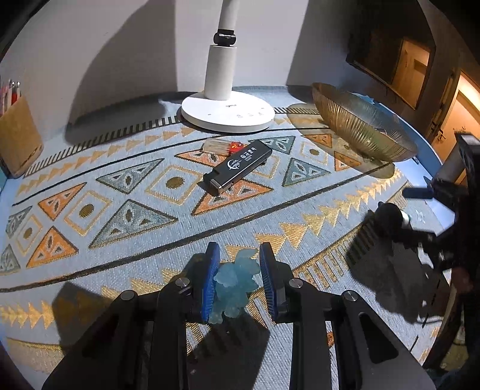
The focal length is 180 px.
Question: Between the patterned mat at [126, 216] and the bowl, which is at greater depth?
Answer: The bowl

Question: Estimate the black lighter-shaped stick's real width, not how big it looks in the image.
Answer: Approx. 0.026 metres

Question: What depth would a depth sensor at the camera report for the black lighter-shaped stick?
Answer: Approx. 0.180 metres

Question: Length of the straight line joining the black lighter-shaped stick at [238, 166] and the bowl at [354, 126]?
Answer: Approx. 0.201 metres

